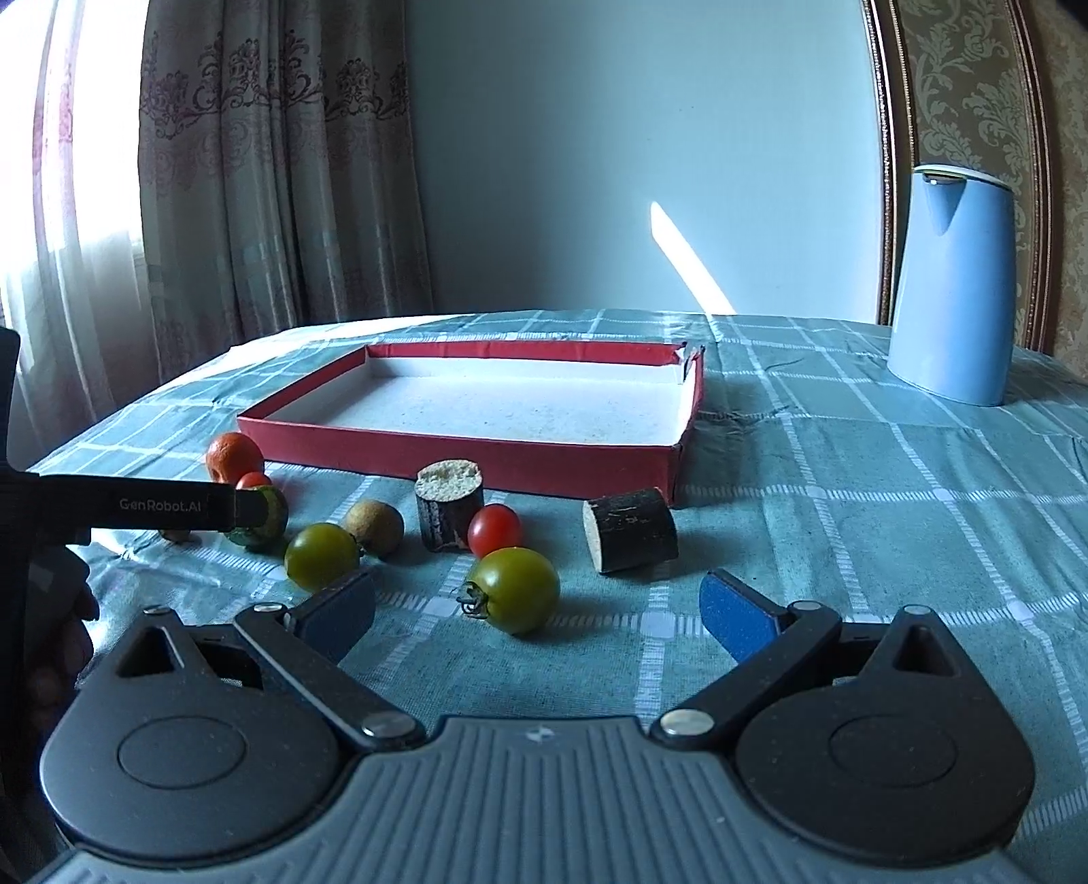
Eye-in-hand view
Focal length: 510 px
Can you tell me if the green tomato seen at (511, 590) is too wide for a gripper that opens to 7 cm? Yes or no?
No
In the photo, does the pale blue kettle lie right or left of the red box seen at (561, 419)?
right
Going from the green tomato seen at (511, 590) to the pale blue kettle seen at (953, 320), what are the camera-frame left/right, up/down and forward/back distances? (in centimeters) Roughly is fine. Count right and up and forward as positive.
[+40, +17, +17]
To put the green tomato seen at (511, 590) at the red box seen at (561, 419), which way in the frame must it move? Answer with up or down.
up
